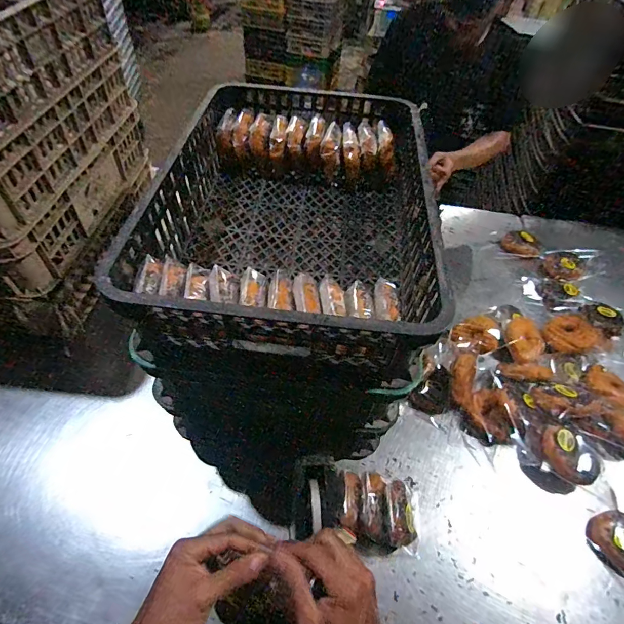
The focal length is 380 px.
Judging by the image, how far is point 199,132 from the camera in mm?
716

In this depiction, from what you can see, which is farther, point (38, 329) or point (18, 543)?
point (38, 329)

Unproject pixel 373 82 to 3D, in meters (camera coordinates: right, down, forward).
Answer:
(0.163, -0.610, 1.046)

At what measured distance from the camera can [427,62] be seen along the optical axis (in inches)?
40.87

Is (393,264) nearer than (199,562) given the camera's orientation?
No

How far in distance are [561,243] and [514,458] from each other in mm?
745

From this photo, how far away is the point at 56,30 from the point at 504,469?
1138 mm

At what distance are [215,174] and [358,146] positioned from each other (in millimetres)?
290

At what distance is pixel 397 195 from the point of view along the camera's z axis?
0.77 metres

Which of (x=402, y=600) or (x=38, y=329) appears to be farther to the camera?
(x=38, y=329)

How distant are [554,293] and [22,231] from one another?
1.15 meters

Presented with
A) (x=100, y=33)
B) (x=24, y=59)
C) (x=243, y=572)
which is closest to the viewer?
(x=243, y=572)

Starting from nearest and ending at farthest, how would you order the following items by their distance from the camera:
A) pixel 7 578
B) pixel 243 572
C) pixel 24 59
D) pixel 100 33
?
pixel 243 572 < pixel 7 578 < pixel 24 59 < pixel 100 33

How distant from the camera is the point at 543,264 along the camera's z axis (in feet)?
3.51

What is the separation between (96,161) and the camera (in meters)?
0.85

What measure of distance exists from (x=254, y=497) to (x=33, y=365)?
1.793 ft

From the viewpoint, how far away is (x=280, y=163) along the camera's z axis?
77.9cm

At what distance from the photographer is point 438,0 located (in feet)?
3.11

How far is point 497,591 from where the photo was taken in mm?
583

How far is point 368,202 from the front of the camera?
0.78 m

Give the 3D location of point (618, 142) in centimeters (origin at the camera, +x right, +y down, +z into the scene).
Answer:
(93.2, -51.3, 119.3)

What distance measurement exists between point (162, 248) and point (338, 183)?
37.9 cm

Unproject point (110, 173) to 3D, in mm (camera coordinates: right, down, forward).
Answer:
(-468, -321, 896)
